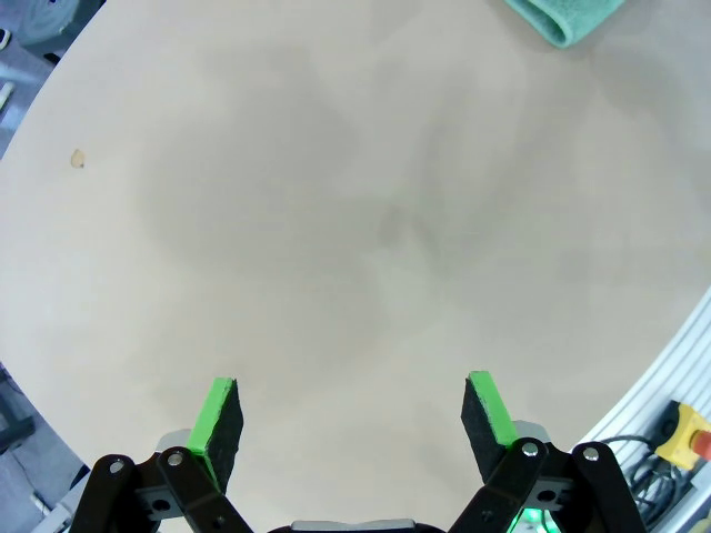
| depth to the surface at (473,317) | 29cm |
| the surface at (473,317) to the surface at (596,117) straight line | 19cm |
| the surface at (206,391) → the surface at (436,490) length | 21cm |
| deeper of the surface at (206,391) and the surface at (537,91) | The surface at (206,391) |
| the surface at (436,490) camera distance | 31cm |
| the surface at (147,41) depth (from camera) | 27cm |
